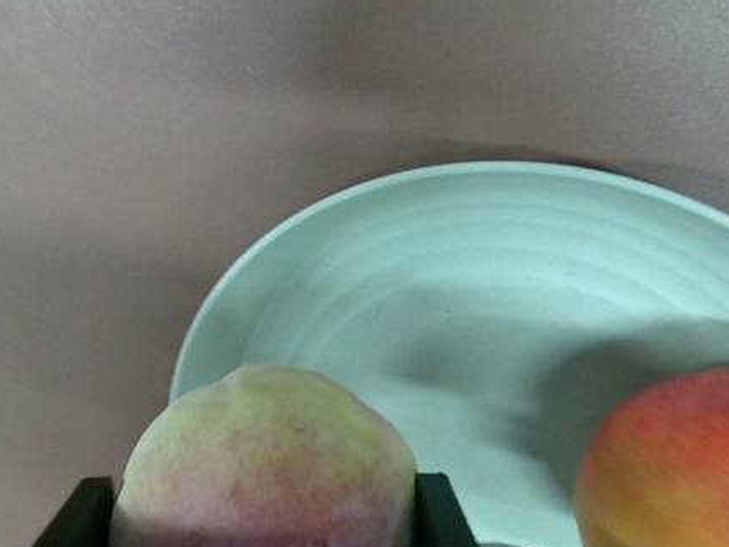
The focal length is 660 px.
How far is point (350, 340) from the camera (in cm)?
22.4
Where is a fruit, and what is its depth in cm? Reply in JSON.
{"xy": [264, 510], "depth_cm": 12.2}
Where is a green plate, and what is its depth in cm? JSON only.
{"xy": [491, 299], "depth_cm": 20.3}
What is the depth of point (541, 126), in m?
0.187
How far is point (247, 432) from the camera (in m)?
0.133
